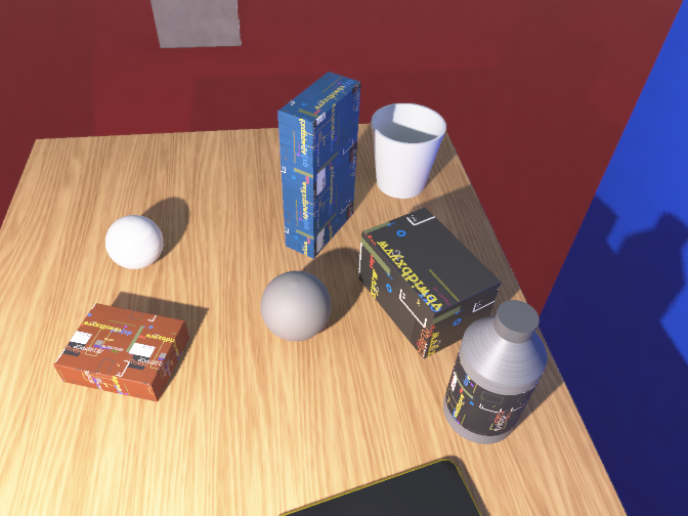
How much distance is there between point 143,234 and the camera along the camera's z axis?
0.574 meters

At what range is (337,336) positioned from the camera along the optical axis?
0.555m

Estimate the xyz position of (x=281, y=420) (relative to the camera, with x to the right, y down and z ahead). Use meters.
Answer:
(-0.054, 0.141, 0.492)

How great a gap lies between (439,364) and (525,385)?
12.7cm

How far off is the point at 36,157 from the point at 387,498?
61.1cm

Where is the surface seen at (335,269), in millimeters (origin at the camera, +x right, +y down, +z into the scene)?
(-9, 13, 617)

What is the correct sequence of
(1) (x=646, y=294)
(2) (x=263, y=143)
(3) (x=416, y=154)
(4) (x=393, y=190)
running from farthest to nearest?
(1) (x=646, y=294)
(2) (x=263, y=143)
(4) (x=393, y=190)
(3) (x=416, y=154)

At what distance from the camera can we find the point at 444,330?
1.711ft

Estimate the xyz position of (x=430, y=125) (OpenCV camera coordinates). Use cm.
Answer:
(10.6, -16.2, 69.0)

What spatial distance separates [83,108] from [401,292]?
2.110m

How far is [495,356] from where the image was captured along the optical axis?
41.4 centimetres

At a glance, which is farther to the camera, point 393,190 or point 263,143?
point 263,143

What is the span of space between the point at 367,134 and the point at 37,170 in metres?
0.431

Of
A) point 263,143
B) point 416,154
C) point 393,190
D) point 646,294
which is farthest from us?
point 646,294

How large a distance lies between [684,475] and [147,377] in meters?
0.792

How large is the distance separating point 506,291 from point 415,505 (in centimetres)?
25.7

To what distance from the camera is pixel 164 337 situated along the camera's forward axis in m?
0.513

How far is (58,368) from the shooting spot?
493 mm

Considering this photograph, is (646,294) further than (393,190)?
Yes

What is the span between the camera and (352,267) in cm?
62.0

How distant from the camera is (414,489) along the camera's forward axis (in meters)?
0.445

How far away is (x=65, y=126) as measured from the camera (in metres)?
2.144
